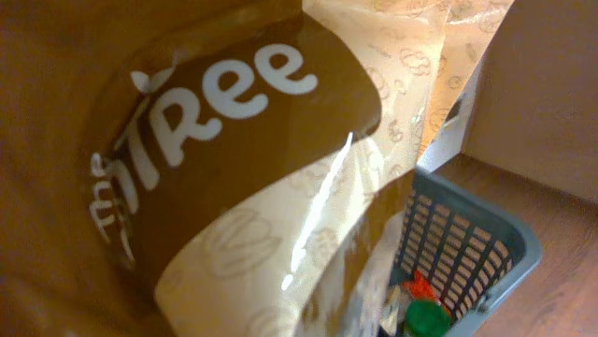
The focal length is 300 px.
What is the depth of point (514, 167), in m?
0.982
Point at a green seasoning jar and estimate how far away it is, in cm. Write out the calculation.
Position in the image: (426, 317)
Edge pixels: (405, 318), (449, 318)
Size in the image = 449 - 405 = 44 px
Real size: about 7.0 cm
Depth = focal length * real size / size in the image = 300 * 7.0 / 44 = 47.7 cm
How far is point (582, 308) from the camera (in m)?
0.601
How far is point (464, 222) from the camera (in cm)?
53.2
